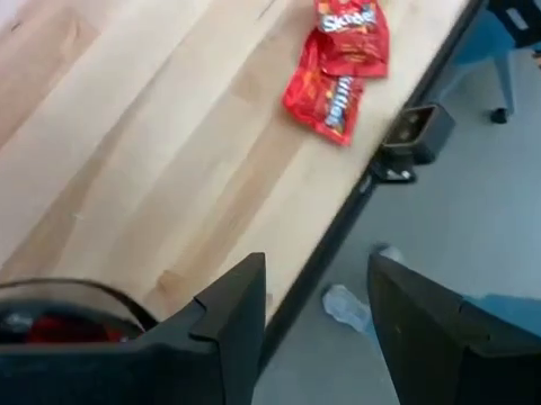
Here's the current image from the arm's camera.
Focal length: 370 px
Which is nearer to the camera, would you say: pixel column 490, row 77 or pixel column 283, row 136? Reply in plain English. It's pixel column 283, row 136.
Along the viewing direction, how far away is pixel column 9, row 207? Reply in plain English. Roughly 9.7 in.
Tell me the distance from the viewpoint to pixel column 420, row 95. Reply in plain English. Around 13.9 in.
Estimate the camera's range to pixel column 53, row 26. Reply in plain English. 9.9 in or so.
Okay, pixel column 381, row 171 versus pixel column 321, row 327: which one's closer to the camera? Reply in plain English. Pixel column 381, row 171 sits closer.
